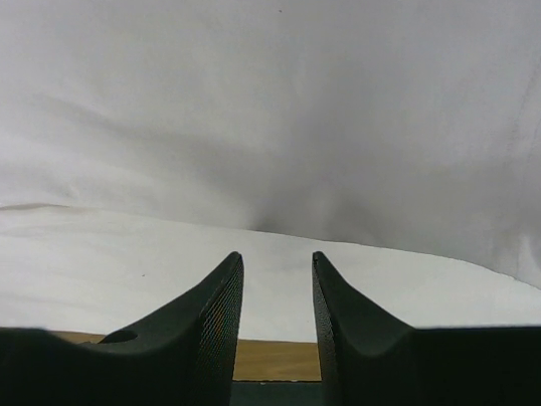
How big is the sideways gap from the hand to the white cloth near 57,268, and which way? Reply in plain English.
That's 5.3 inches left.
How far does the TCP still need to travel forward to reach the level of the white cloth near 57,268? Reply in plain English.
That'd be 1.8 inches.
